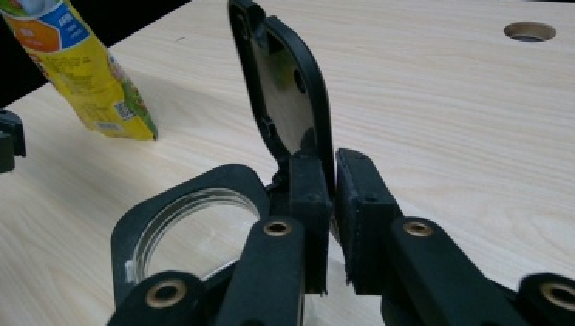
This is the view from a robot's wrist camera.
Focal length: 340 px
Input: The surface at (387, 112) to the surface at (155, 98), how far?
(1) 6.8 inches
(2) 10.5 inches
Output: (2)
Input: is the surface at (387, 112) further away than 20 inches from cam
(1) Yes
(2) No
Output: (2)
Input: Depth-wise, the surface at (333, 105) or the surface at (476, 215): which comes first?
(1) the surface at (476, 215)
(2) the surface at (333, 105)
Output: (1)
Input: please estimate depth for the surface at (159, 138)
(1) 13.5 inches
(2) 18.9 inches
Output: (1)
Input: Is the surface at (88, 223) more remote from the camera than the surface at (6, 302)?
(1) No
(2) Yes
Output: (2)
Input: Quick one: depth of the surface at (155, 98)?
(1) 8.6 inches
(2) 15.7 inches
(3) 28.7 inches
Output: (2)
